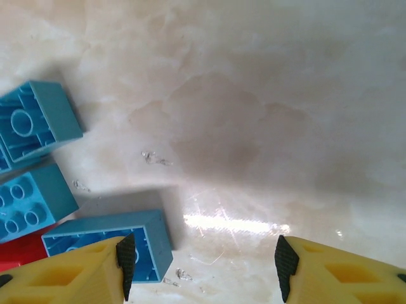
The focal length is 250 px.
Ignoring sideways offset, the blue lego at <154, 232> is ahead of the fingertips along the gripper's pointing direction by 2.8 cm.
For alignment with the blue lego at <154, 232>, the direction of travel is left.
